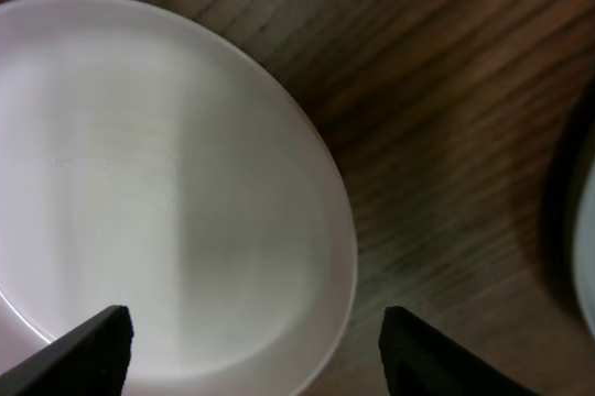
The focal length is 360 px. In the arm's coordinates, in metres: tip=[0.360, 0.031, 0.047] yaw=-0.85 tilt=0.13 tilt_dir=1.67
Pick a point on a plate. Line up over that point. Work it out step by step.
Plate: pixel (121, 188)
Going straight down, the gripper lands at: (265, 235)
Error right in the image ≈ -0.060 m
Error up in the image ≈ 0.018 m
Image right, in the arm's axes = (cos(yaw), sin(yaw)) = (cos(-0.85), sin(-0.85)) = (0.660, -0.751)
Image up, in the arm's axes = (-sin(yaw), cos(yaw)) = (0.751, 0.660)
Move = error right × image right + error up × image up = -0.060 × (0.660, -0.751) + 0.018 × (0.751, 0.660) = (-0.026, 0.057) m
Target = tip + move = (0.360, 0.031) + (-0.026, 0.057) = (0.334, 0.088) m
Length of the move = √((-0.026)² + 0.057²) = 0.063 m
Lined up before moving (within 0.02 m)? 0.063 ≥ 0.02, so no
